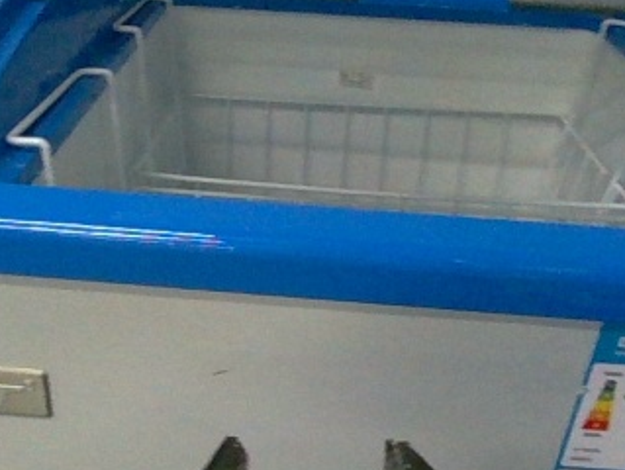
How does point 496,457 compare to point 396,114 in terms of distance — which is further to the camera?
point 396,114

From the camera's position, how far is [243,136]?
2.613ft

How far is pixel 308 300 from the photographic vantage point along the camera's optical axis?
0.273 metres

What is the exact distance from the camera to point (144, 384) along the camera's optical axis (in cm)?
28.9

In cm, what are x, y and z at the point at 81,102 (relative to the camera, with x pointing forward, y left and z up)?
(45.4, 13.5, 7.7)

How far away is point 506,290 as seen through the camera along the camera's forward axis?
0.878 ft

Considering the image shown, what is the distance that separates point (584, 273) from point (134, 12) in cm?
46.5

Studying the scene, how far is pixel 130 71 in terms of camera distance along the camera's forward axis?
572mm

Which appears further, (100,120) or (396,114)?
(396,114)

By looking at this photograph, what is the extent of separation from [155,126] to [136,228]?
1.307 ft

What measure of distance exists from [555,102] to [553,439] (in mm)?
533

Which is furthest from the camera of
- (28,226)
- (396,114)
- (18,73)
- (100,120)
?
(396,114)

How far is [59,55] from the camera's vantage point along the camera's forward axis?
0.462 m

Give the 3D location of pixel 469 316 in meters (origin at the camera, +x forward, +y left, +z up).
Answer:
(0.275, -0.054, -0.029)

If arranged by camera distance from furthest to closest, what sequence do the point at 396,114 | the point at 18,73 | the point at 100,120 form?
1. the point at 396,114
2. the point at 100,120
3. the point at 18,73

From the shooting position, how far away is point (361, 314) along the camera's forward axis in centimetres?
27.5

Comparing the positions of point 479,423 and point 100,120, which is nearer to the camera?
point 479,423

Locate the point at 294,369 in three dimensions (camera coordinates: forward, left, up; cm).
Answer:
(28.6, 0.7, -5.0)

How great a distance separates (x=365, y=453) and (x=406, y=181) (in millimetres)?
537

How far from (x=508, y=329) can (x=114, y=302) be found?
139mm

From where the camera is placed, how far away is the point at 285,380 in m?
0.288

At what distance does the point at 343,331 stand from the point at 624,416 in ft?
0.361

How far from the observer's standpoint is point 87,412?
29.5 cm
